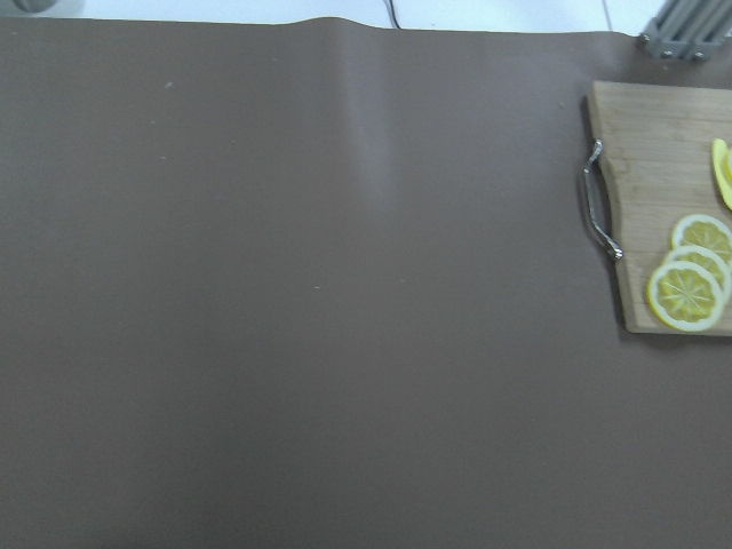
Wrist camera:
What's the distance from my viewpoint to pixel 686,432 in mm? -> About 411mm.
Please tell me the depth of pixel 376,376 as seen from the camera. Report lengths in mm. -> About 414mm.
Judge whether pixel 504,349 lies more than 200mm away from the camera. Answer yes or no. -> Yes.
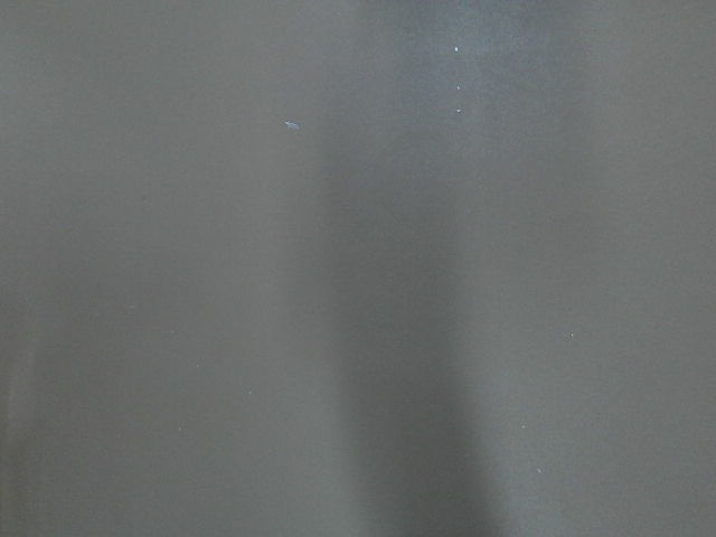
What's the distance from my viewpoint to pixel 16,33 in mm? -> About 475mm.
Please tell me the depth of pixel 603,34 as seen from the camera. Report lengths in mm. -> About 366mm.
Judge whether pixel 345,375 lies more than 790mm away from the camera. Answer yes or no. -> No.
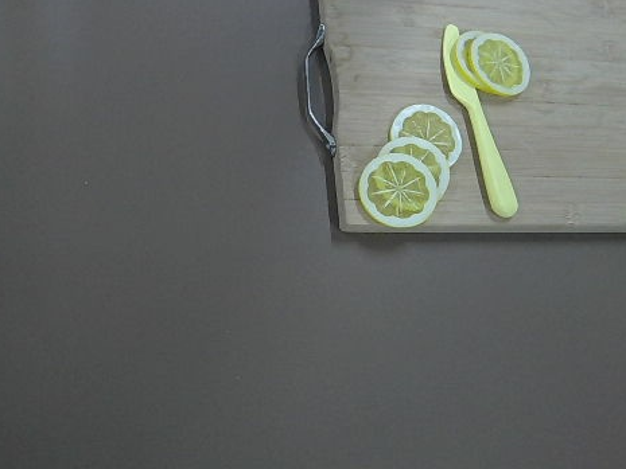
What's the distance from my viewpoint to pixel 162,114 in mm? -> About 468mm.
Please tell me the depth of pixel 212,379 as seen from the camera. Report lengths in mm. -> About 417mm.
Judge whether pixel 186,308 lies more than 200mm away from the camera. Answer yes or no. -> Yes.
